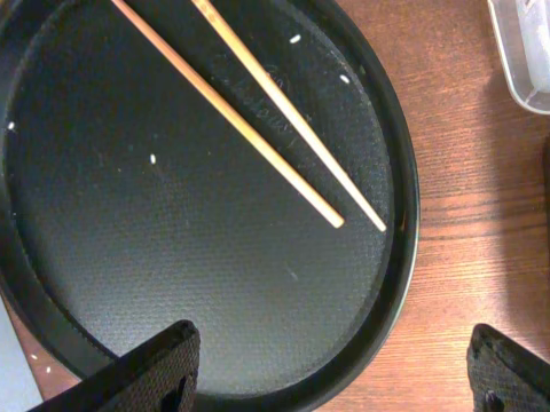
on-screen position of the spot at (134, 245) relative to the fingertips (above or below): above
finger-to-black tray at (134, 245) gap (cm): 25.9
